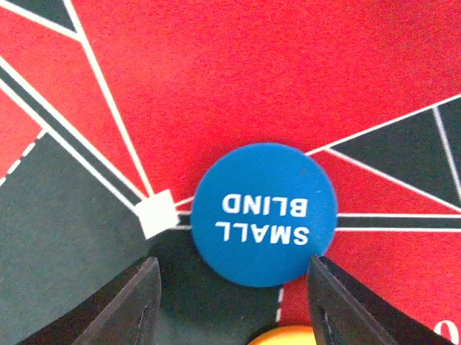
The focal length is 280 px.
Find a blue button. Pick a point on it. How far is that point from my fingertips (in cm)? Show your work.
Where the fingertips would meet: pixel (233, 273), depth ≈ 9.5 cm
Blue button: pixel (264, 215), depth ≈ 9.3 cm
Forward = object depth − fingertip depth = 9.3 − 9.5 = -0.2 cm
Right of the fingertips ≈ 1.0 cm
Down from the fingertips ≈ -2.0 cm
Distance = √(forward² + right² + down²) = √((-0.2)² + 1.0² + (-2.0)²) = 2.2 cm
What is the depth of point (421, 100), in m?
0.095
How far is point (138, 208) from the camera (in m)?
0.094
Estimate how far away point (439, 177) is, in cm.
9.8
